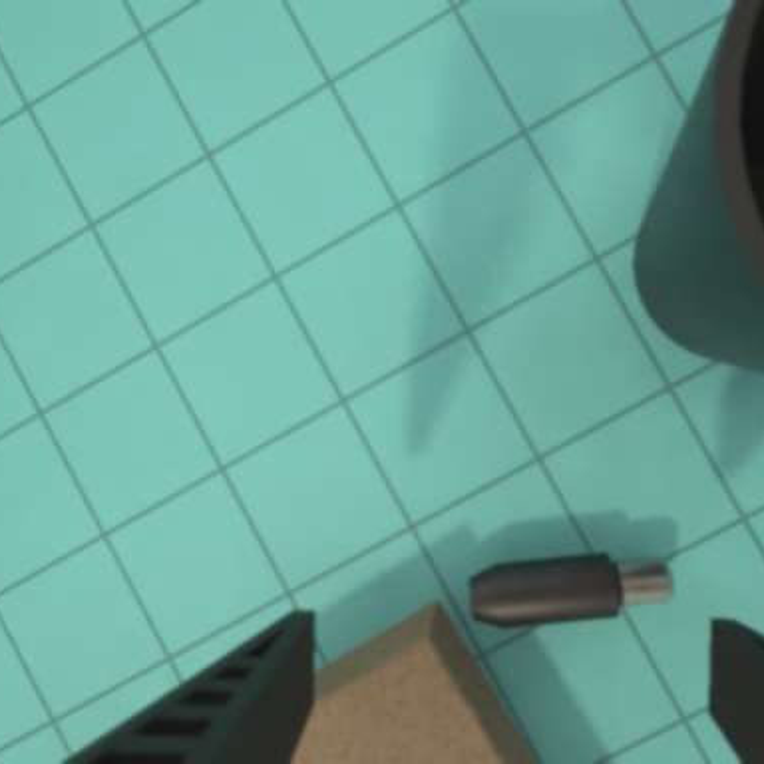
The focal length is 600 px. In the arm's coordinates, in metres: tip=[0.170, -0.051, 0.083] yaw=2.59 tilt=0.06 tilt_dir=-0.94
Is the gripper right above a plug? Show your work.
Plug: pixel (566, 589)
Where the gripper would land: (506, 601)
Error right in the picture: about 0.013 m
Error up in the picture: about 0.003 m
Picture right, in the arm's axes = (cos(yaw), sin(yaw)) = (cos(2.59), sin(2.59)) = (-0.852, 0.524)
Picture up, in the arm's axes = (-sin(yaw), cos(yaw)) = (-0.524, -0.852)
Move = error right * picture right + error up * picture up = 0.013 * (-0.852, 0.524) + 0.003 * (-0.524, -0.852) = (-0.013, 0.004) m
Target = tip + move = (0.170, -0.051) + (-0.013, 0.004) = (0.157, -0.047) m
Length of the move = sqrt((-0.013)^2 + 0.004^2) = 0.014 m
Lined up (within 0.02 m)? 0.014 < 0.02, so yes
